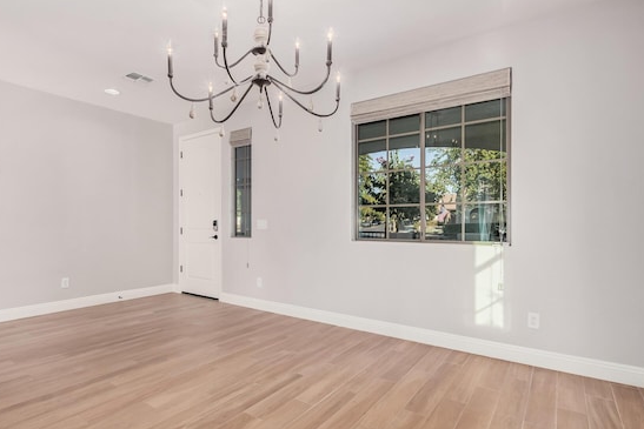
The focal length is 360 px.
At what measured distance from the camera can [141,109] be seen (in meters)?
5.15

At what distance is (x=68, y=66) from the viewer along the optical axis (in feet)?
12.1

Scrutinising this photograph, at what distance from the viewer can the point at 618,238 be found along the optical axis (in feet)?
8.87

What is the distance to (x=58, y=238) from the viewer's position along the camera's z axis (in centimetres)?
447

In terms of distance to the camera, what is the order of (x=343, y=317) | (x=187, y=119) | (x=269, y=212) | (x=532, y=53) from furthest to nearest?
1. (x=187, y=119)
2. (x=269, y=212)
3. (x=343, y=317)
4. (x=532, y=53)

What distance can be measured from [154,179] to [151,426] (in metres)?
4.47

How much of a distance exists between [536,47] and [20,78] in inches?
208

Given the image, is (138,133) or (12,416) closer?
(12,416)

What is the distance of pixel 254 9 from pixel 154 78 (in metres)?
1.87

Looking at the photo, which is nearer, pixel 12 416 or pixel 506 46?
pixel 12 416

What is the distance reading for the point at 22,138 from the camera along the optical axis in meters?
4.20

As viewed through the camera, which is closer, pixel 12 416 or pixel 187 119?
pixel 12 416

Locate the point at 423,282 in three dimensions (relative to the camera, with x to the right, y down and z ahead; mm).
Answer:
(968, 661, 3504)

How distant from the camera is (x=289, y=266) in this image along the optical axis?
4461mm

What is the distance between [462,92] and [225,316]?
3.55m

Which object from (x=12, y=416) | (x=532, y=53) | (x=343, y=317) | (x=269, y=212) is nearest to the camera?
(x=12, y=416)

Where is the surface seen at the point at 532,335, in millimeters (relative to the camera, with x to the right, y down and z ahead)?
(1697, 984, 2982)

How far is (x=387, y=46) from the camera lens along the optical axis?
342 centimetres

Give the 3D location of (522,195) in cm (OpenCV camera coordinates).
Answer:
(164, -15, 306)

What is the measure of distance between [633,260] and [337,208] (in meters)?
2.51

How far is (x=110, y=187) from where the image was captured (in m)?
5.04

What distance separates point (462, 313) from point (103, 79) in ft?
15.0

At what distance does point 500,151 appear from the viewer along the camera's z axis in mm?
3195
